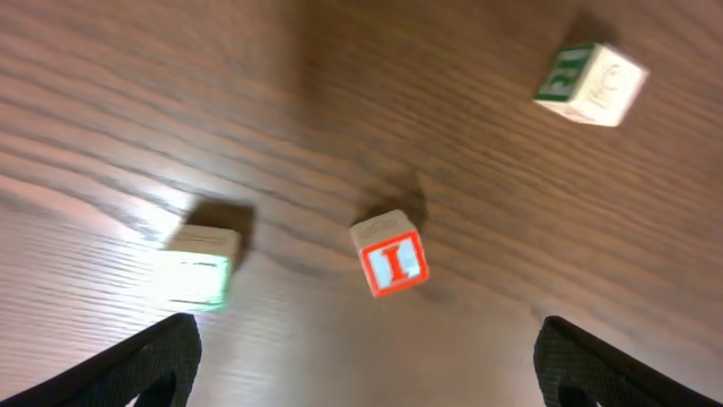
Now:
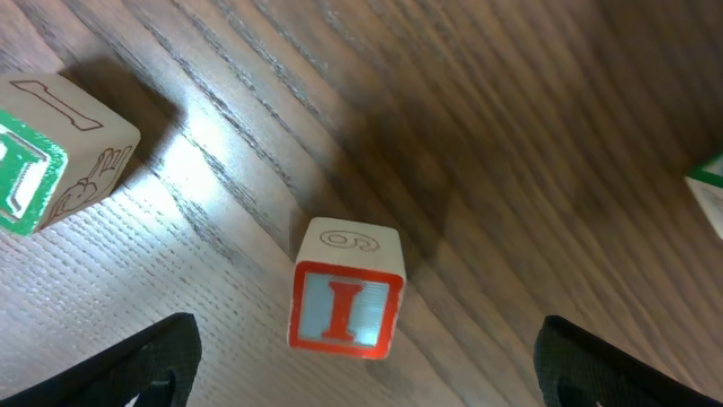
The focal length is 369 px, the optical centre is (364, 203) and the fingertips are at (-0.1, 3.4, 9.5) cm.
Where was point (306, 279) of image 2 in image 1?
[369, 257]
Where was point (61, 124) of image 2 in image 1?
[211, 246]
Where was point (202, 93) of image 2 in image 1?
[260, 192]
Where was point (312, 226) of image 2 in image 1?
[354, 232]
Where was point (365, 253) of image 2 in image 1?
[390, 229]
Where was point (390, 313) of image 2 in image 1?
[419, 252]
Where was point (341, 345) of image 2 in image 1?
[403, 282]
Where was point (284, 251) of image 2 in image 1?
[345, 254]
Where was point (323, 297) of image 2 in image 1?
[382, 262]
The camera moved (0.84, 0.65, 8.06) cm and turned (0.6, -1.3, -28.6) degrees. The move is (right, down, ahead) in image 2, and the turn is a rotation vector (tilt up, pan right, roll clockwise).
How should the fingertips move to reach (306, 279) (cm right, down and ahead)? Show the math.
In image 1: (369, 257)
Lens distortion: small
Corrected for the turn = (369, 257) rotated by (-0.6, 1.3, 28.6) degrees = (350, 259)
Shift in x = 350 - 306 = 44 px
Pixels from centre = 350 - 364 = -14 px
Depth = (focal length * move right - pixels from centre * move ahead) / shift = (369 * 0.84 - (-14) * 8.06) / 44 = (309.96 - (-112.84)) / 44 = 422.8 / 44 = 9.6 cm
Right of the camera = (x - centre x) * depth / focal length = (306 - 364) * 9.6 / 369 = -1.5 cm
Down from the camera = (y - centre y) * depth / focal length = (279 - 203) * 9.6 / 369 = 2.0 cm
From the fingertips = (right, down, depth) - fingertips = (-1.5, 2.0, 9.6) - (-0.1, 3.4, 9.5) = (-1.4, -1.4, 0.1) cm
Would the fingertips close on that exact spot? maybe
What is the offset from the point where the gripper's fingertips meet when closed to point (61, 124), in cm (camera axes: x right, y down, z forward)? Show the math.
In image 1: (211, 246)
Lens distortion: small
Corrected for the turn = (211, 246) rotated by (-0.6, 1.3, 28.6) degrees = (218, 174)
Shift in x = 218 - 61 = 157 px
Pixels from centre = 218 - 364 = -146 px
Depth = (focal length * move right - pixels from centre * move ahead) / shift = (369 * 0.84 - (-146) * 8.06) / 157 = (309.96 - (-1176.76)) / 157 = 1486.72 / 157 = 9.5 cm
Right of the camera = (x - centre x) * depth / focal length = (61 - 364) * 9.5 / 369 = -7.8 cm
Down from the camera = (y - centre y) * depth / focal length = (124 - 203) * 9.5 / 369 = -2.0 cm
From the fingertips = (right, down, depth) - fingertips = (-7.8, -2.0, 9.5) - (-0.1, 3.4, 9.5) = (-7.7, -5.4, 0.0) cm
Would the fingertips close on that exact spot? no
